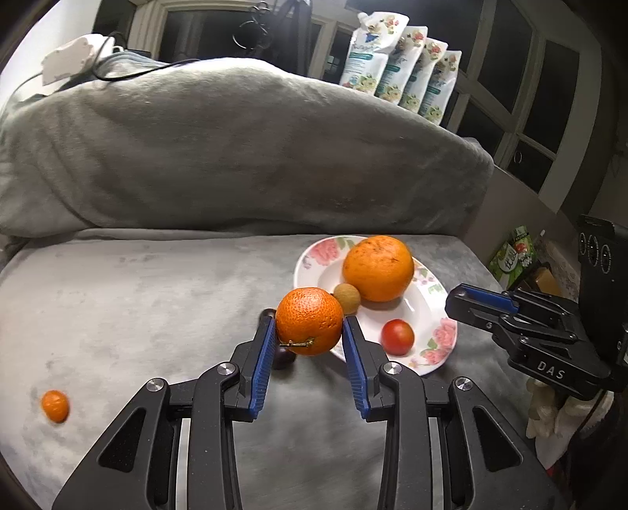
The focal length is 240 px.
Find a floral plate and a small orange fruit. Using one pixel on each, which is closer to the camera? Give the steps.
Floral plate: at (419, 307), depth ≈ 25.1 cm
Small orange fruit: at (308, 316), depth ≈ 11.2 cm
Depths: 11.2 < 25.1
Closer: small orange fruit
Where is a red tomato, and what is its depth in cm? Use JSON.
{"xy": [397, 335], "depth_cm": 19.4}
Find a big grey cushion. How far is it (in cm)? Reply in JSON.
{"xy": [197, 308], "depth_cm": 19.8}
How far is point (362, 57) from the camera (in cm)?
33.2
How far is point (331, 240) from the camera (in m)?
0.272
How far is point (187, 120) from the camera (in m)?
0.179
